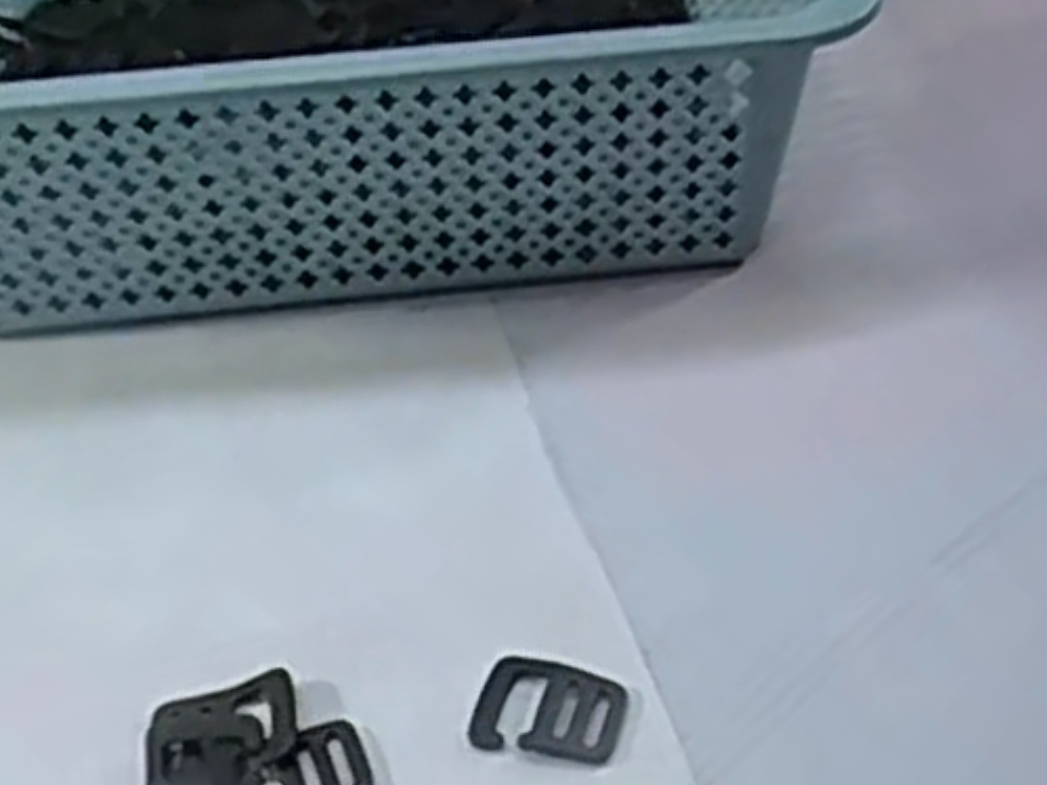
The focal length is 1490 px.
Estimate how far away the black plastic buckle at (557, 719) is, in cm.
44.4
